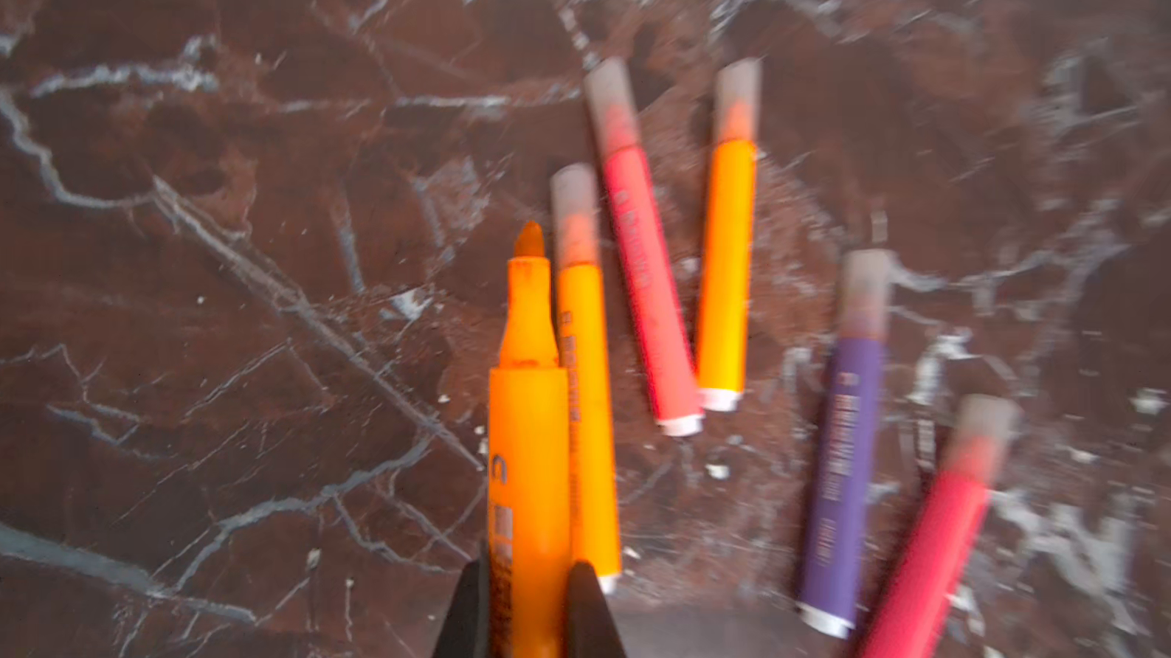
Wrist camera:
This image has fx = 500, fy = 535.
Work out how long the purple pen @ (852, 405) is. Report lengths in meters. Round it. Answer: 0.13 m.
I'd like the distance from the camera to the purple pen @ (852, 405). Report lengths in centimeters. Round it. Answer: 18 cm.
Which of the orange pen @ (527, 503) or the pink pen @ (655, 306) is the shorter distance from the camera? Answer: The orange pen.
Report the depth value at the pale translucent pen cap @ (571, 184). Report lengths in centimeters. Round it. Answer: 18 cm.
